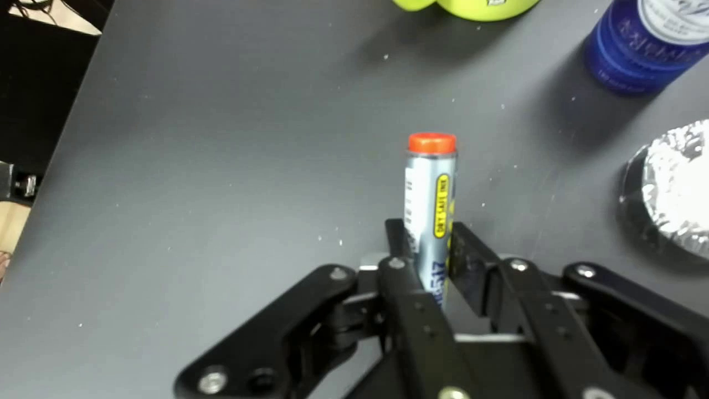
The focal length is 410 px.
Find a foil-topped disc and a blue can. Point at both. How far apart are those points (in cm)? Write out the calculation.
Foil-topped disc: pixel (678, 183), depth ≈ 20.1 cm
Blue can: pixel (637, 50), depth ≈ 19.9 cm
Difference in the image plane ≈ 6.9 cm
Depth difference = 20.1 - 19.9 = 0.2 cm
Total distance = sqrt(difference in the image plane^2 + depth difference^2) = sqrt(6.9^2 + 0.2^2) = 6.9 cm
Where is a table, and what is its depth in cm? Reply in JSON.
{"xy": [250, 194], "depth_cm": 25.3}
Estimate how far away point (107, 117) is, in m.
0.28
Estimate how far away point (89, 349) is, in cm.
24.8
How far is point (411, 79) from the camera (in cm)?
25.3
